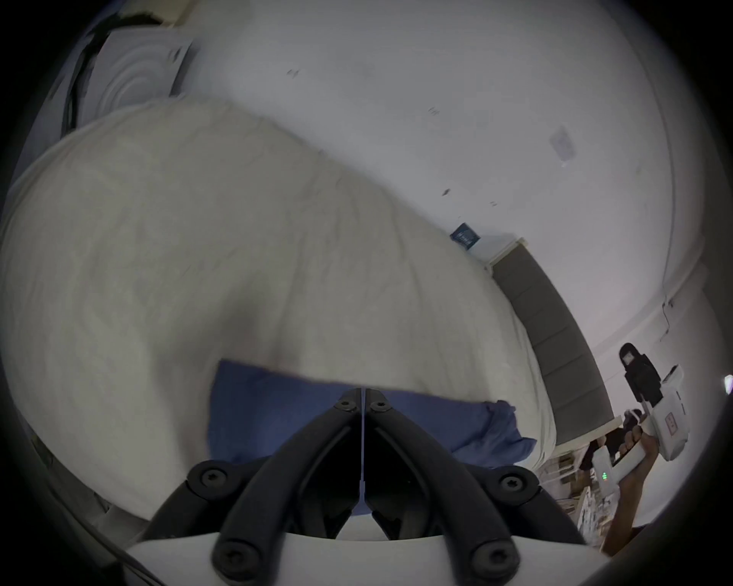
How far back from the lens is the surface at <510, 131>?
The depth of the surface at <510, 131> is 74.4 centimeters.
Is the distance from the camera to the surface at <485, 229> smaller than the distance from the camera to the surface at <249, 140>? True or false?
False.
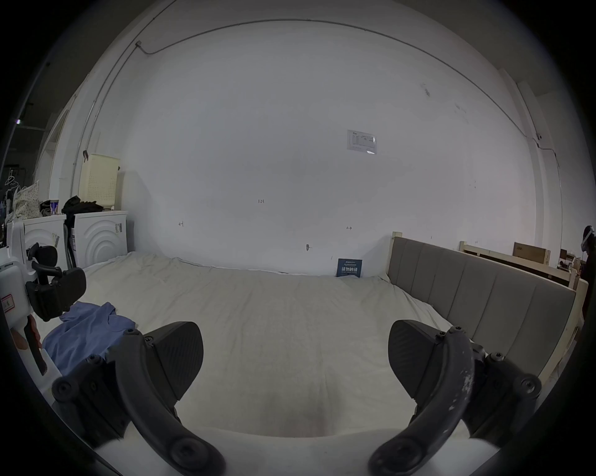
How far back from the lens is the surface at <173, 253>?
The depth of the surface at <173, 253> is 118.5 centimeters.
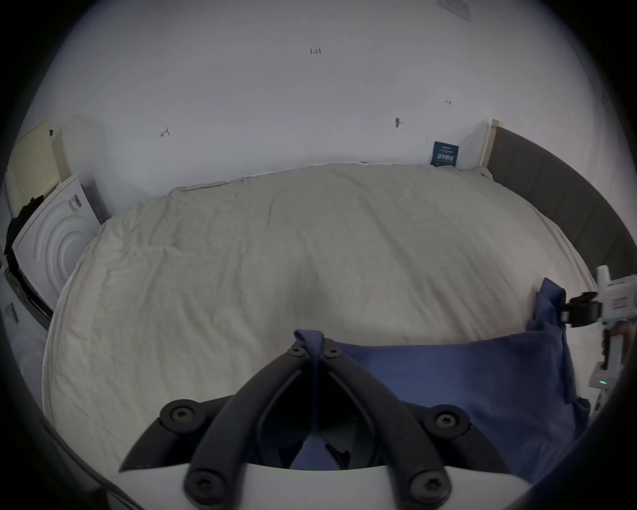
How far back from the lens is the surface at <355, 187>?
The depth of the surface at <355, 187> is 51.1 centimeters.
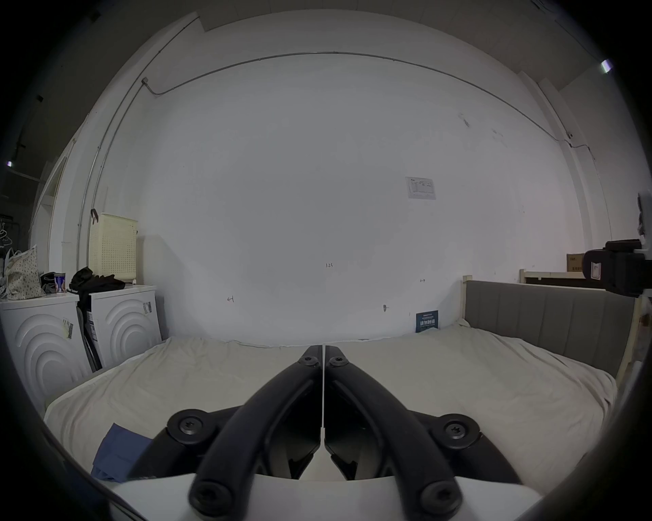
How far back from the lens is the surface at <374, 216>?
The depth of the surface at <374, 216> is 116.8 centimeters.
